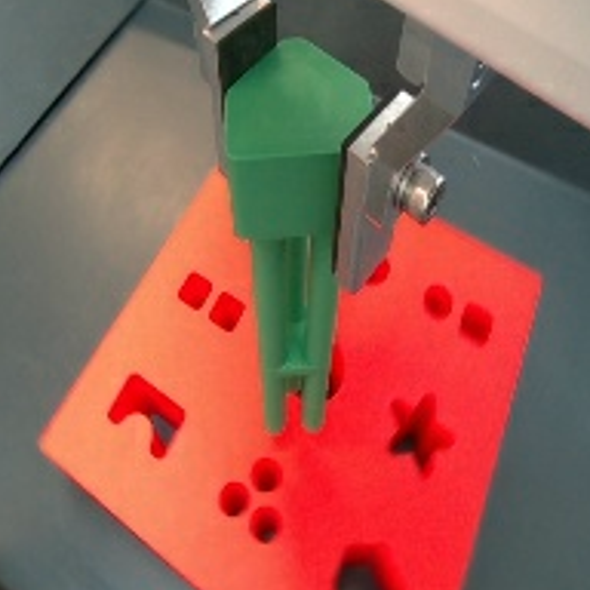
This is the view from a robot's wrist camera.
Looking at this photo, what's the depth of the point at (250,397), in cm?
About 28.3 centimeters.
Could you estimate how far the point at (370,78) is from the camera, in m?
About 0.457 meters.
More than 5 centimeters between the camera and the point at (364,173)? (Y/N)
Y.
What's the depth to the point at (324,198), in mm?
About 134 millimeters.
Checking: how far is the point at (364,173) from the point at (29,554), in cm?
About 29.2 centimeters.
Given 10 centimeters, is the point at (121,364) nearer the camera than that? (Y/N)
N.
